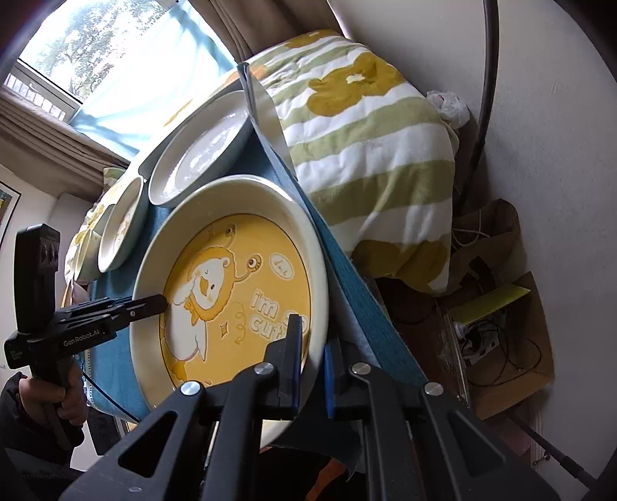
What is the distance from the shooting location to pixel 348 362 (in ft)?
0.28

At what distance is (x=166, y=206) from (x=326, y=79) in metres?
0.49

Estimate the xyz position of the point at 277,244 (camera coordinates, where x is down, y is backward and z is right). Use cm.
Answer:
(-1.1, -14.5, -1.9)

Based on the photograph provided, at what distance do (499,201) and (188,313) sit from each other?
607 millimetres

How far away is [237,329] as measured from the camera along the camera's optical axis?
140 mm

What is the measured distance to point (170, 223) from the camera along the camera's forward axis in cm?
16.9

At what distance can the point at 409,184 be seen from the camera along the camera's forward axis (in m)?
0.33

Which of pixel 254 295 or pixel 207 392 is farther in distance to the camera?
pixel 254 295

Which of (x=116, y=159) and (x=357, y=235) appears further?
(x=116, y=159)

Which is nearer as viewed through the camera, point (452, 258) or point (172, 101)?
point (452, 258)

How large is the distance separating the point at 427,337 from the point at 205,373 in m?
0.65

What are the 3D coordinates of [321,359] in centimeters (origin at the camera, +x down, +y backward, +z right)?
(4.1, -9.4, 0.5)

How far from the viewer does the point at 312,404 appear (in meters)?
0.11

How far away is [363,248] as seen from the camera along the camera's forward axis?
0.41 metres

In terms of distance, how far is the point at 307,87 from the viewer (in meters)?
0.47

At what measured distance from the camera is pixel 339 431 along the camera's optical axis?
10.7 centimetres

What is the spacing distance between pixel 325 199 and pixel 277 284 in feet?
0.88
